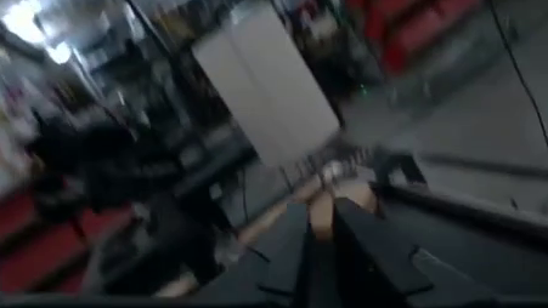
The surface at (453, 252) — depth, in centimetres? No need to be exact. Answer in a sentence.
Along the camera's viewing axis, the surface at (453, 252) is 52 centimetres out.

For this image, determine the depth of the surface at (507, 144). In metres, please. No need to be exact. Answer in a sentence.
The distance between the lens and the surface at (507, 144) is 2.20 metres.

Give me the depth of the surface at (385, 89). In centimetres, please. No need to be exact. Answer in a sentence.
Seen from the camera, the surface at (385, 89) lies at a depth of 405 centimetres.

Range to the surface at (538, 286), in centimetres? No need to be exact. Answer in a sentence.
The surface at (538, 286) sits 41 centimetres from the camera.

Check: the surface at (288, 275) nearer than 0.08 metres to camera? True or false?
True

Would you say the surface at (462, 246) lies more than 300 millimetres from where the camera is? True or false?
True

